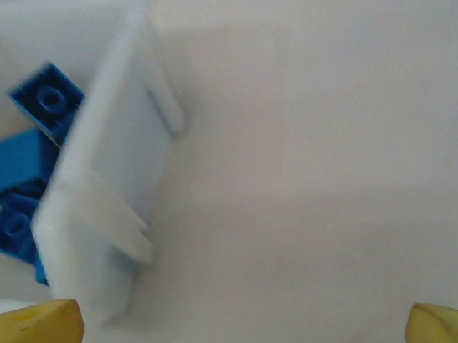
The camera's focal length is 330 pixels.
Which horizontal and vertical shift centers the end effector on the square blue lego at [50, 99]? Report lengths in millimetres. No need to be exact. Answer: left: 111 mm, up: 40 mm
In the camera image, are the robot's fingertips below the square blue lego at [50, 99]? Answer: yes
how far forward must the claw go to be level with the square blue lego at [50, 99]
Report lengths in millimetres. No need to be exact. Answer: about 122 mm
